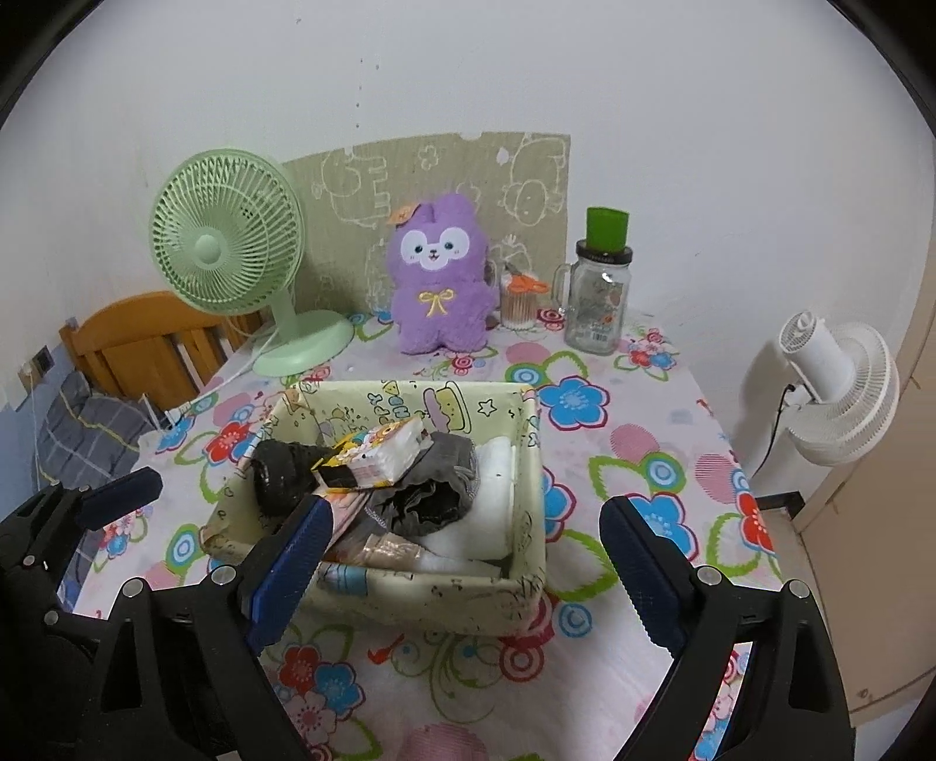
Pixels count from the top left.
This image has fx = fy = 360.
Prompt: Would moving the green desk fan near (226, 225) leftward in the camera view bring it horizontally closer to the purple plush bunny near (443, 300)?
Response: no

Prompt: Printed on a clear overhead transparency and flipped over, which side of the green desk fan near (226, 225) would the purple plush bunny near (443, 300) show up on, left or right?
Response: left

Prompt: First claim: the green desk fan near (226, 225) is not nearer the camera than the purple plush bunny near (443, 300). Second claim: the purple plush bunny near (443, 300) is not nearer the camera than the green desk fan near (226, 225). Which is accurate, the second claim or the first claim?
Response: the second claim

